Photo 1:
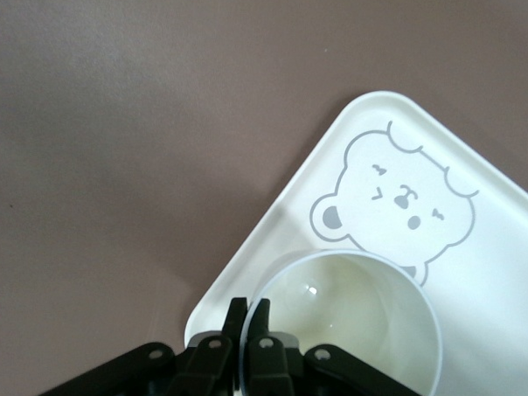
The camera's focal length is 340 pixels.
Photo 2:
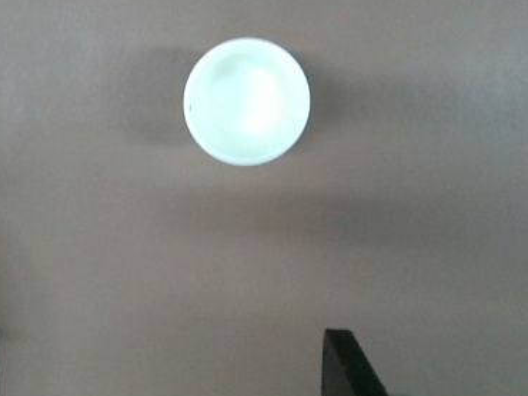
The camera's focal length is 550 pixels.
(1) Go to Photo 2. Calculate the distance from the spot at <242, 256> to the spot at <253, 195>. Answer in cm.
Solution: About 5.0 centimetres.
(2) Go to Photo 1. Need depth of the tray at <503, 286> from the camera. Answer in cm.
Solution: About 22.8 centimetres.
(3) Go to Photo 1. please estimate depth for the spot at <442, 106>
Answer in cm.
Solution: About 22.7 centimetres.
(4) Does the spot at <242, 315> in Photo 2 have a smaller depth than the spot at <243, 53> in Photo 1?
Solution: No.
